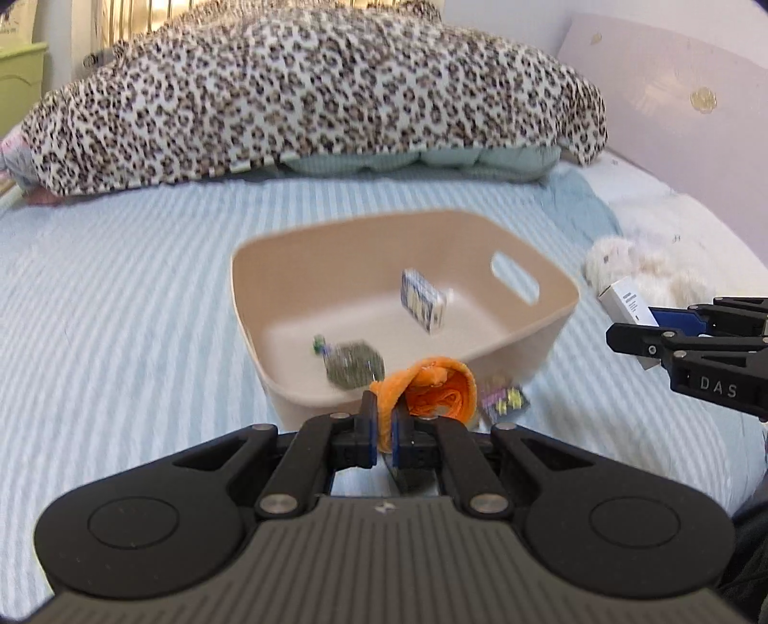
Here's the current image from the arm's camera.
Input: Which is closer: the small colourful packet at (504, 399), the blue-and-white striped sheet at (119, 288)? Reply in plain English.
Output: The small colourful packet is nearer the lens.
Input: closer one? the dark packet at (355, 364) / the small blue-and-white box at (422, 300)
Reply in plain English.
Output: Pretty sure it's the dark packet.
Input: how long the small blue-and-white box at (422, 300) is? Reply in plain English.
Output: 6.9 cm, roughly.
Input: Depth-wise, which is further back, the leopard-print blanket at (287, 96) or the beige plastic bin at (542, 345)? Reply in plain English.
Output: Looks like the leopard-print blanket.
